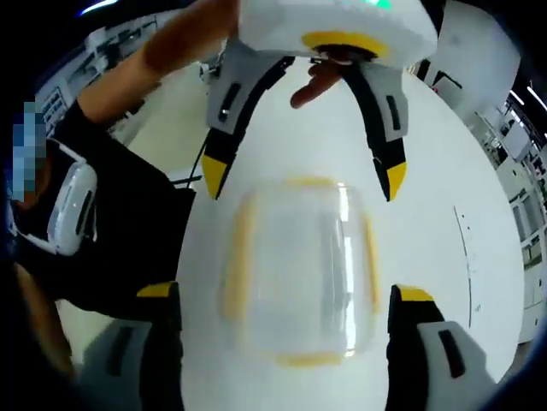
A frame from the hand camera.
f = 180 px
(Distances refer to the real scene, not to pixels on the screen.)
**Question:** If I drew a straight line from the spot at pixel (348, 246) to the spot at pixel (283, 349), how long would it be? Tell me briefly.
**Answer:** Looks like 176 mm.

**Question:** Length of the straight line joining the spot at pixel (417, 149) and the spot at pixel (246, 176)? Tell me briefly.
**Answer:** Roughly 446 mm in a straight line.

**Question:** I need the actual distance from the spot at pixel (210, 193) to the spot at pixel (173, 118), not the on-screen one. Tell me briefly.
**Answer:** 2263 mm or so.

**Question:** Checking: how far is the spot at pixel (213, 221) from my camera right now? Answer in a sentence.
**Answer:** Its depth is about 274 mm.

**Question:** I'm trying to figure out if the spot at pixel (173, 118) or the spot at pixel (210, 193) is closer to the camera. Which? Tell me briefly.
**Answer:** The spot at pixel (210, 193), by the look of it.

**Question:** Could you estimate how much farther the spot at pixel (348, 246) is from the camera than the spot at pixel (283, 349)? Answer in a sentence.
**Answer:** That's about 70 mm.

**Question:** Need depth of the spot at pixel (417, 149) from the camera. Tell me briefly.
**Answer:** Maybe 370 mm.

